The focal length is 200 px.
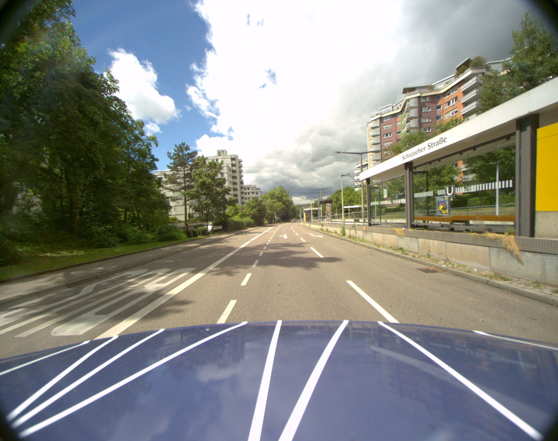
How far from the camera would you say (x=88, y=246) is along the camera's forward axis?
41.5 ft

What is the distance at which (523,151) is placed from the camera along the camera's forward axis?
389 cm

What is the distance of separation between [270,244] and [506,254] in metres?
11.1

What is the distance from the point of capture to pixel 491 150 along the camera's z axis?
586 cm

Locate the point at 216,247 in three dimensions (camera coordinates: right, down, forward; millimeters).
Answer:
(-4223, 1665, 12908)

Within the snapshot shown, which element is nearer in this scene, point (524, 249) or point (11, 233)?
point (524, 249)

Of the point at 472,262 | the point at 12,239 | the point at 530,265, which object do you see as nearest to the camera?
the point at 530,265

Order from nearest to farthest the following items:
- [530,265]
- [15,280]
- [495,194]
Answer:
[530,265], [495,194], [15,280]

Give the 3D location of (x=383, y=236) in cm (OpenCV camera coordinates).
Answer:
(499, 69, 949)

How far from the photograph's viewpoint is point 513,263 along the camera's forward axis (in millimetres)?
4093

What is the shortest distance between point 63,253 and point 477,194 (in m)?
18.2

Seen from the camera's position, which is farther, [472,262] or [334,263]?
[334,263]

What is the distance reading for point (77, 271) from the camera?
269 inches

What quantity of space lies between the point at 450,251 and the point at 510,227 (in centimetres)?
153

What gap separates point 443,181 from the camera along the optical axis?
1201 inches

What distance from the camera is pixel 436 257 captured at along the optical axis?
6.19 metres

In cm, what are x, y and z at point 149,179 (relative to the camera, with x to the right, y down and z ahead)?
(-1349, -450, 2030)

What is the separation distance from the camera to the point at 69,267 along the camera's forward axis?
7.11 meters

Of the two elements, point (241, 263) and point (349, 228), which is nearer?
point (241, 263)

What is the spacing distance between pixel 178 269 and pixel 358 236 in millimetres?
10276

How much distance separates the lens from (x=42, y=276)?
19.9 feet

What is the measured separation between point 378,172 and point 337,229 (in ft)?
28.5

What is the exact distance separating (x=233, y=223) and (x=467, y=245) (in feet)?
88.1
